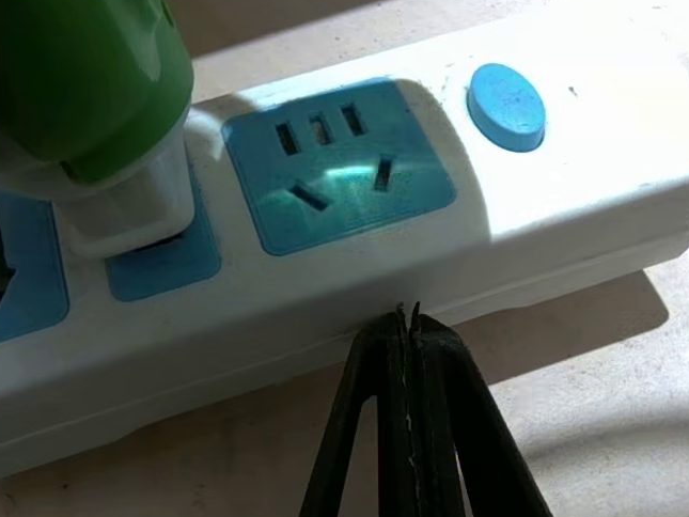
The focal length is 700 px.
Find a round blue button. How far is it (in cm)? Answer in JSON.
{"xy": [502, 99], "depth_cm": 14.7}
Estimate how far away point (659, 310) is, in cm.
19.3
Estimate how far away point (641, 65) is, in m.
0.158
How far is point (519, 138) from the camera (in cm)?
14.4
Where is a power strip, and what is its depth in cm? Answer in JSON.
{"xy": [374, 212], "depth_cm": 13.9}
